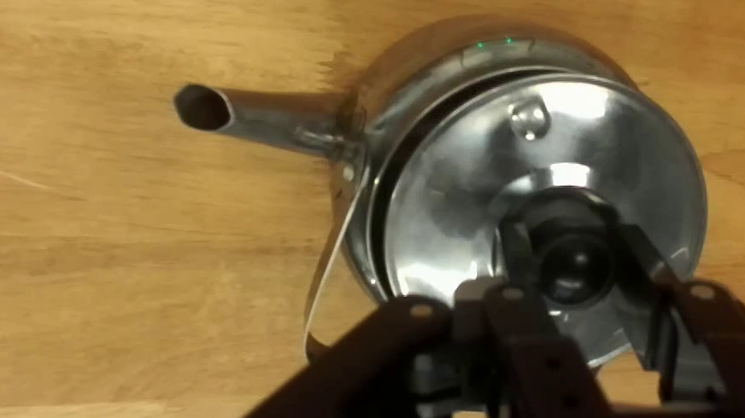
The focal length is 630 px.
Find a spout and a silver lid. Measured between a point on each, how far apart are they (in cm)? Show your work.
Spout: at (287, 121), depth: about 22.3 cm
Silver lid: at (560, 130), depth: about 16.9 cm
Offset in the image plane: about 9.0 cm
Depth offset = 22.3 - 16.9 = 5.4 cm
Straight-line distance = sqrt(offset in the image plane^2 + depth offset^2) = sqrt(9.0^2 + 5.4^2) = 10.5 cm
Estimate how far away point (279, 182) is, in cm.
24.5
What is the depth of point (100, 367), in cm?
25.7
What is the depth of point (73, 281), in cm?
24.1
